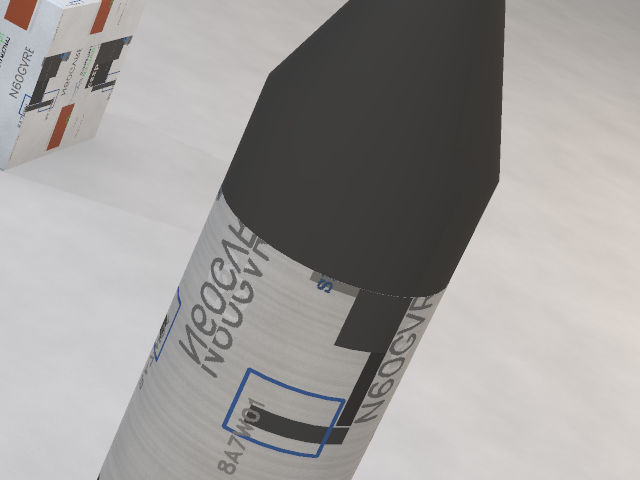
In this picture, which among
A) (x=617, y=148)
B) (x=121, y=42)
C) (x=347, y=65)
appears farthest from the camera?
(x=617, y=148)

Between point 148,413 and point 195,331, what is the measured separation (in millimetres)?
35

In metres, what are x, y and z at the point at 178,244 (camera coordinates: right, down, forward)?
(-0.072, 0.002, 0.808)

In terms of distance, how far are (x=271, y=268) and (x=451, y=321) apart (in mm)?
413

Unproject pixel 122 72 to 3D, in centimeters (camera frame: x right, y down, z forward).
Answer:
(-12.4, -10.5, 100.2)

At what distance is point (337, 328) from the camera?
1.517 feet

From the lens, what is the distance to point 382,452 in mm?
702

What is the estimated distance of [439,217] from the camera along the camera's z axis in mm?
455

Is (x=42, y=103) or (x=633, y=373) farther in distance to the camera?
(x=633, y=373)

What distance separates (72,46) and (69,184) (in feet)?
0.234

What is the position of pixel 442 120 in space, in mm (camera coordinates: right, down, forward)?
(34, -33, 446)

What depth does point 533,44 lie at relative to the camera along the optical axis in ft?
5.075

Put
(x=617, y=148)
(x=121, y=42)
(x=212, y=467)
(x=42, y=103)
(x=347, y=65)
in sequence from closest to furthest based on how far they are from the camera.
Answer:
(x=347, y=65)
(x=212, y=467)
(x=42, y=103)
(x=121, y=42)
(x=617, y=148)

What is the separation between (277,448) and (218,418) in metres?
0.020

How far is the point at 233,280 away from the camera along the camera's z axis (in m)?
0.468

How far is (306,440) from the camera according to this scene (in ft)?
1.572

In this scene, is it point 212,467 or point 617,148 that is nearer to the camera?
point 212,467

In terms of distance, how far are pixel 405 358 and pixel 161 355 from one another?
0.247 feet

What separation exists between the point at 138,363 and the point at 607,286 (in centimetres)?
42.0

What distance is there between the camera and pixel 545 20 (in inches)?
65.81

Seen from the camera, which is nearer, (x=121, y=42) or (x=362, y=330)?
(x=362, y=330)

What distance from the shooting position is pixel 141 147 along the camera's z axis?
904 mm

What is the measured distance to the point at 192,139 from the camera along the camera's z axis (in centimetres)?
94.7
